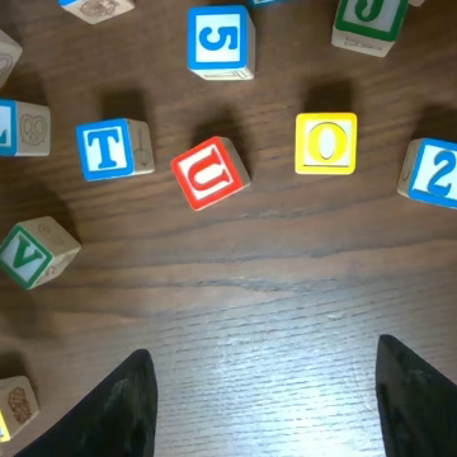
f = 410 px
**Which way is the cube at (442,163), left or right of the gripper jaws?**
Right

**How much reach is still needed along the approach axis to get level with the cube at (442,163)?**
0.120 meters

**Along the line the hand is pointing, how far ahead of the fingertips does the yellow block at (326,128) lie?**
0.132 meters

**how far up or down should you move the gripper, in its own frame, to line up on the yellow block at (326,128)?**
Up by 0.031 meters

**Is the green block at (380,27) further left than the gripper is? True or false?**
False

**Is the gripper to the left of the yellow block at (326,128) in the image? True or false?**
True

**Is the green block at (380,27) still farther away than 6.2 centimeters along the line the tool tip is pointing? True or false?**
True

